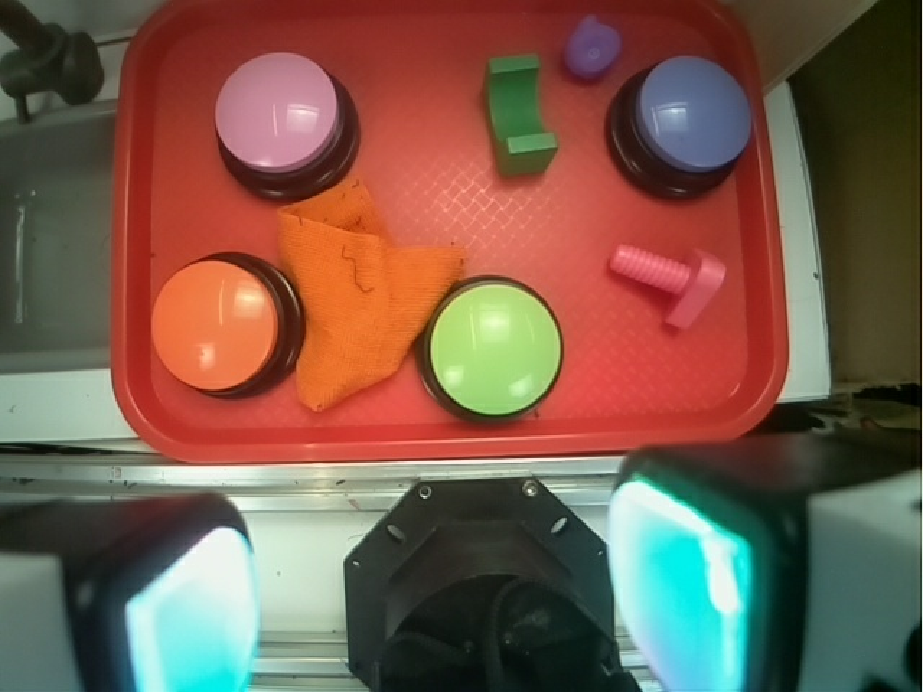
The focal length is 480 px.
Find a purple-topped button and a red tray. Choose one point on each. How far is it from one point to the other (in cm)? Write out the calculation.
Purple-topped button: pixel (681, 124), depth ≈ 26.6 cm
Red tray: pixel (433, 418), depth ≈ 29.0 cm
Gap across the image ≈ 22.5 cm
Depth gap = 29.0 − 26.6 = 2.4 cm
Straight-line distance = √(gap across the image² + depth gap²) = √(22.5² + 2.4²) = 22.6 cm
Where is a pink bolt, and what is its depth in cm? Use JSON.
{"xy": [667, 276], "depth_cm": 27.7}
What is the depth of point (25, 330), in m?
0.292
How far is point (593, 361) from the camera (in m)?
0.294
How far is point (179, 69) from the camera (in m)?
0.298
